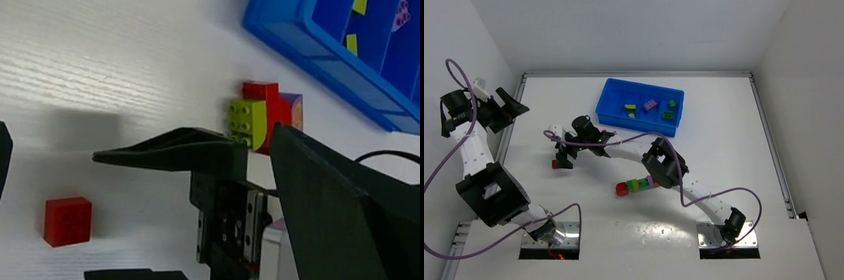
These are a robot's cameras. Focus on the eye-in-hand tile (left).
how much left or right till im lined up with the red lego seen at (67, 220)
Answer in a sentence.
=> The off-center distance of the red lego seen at (67, 220) from the gripper centerline is 6.2 cm to the left.
how much left or right till im lined up with the green block seen at (259, 113)
Answer in a sentence.
=> The off-center distance of the green block seen at (259, 113) from the gripper centerline is 10.7 cm to the right.
how much left or right till im lined up with the blue container seen at (282, 12)
Answer in a sentence.
=> The off-center distance of the blue container seen at (282, 12) from the gripper centerline is 12.4 cm to the right.
